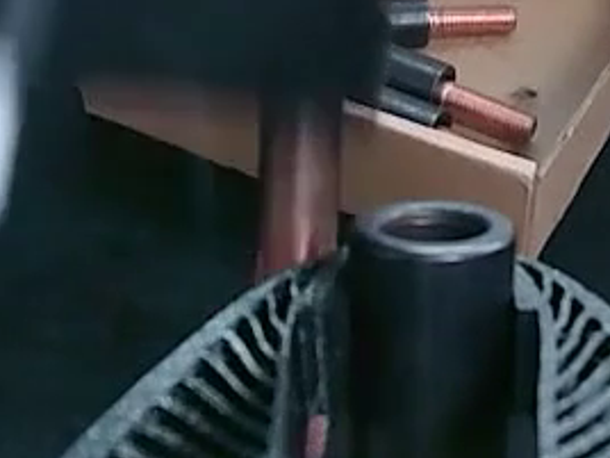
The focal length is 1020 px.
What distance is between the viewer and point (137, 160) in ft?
1.080

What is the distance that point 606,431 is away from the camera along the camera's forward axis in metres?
0.103

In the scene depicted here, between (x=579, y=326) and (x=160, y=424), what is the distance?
48 mm

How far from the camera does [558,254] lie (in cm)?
29.2

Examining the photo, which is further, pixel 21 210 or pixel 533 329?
pixel 21 210

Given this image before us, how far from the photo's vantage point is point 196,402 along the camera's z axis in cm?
10.9

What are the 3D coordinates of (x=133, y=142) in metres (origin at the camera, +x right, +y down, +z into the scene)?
(-0.053, -0.028, 0.335)

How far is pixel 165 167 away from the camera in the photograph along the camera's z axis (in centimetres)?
32.6

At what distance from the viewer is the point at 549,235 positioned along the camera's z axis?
29.7cm

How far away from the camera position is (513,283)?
130 millimetres

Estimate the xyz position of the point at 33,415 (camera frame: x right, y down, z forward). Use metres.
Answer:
(-0.063, 0.043, 0.267)

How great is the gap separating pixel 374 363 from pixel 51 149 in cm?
22.8

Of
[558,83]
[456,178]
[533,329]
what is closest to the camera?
[533,329]

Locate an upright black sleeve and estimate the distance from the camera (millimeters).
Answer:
[424, 372], 125 millimeters

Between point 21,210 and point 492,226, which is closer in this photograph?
point 492,226

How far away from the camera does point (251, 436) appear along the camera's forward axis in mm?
108
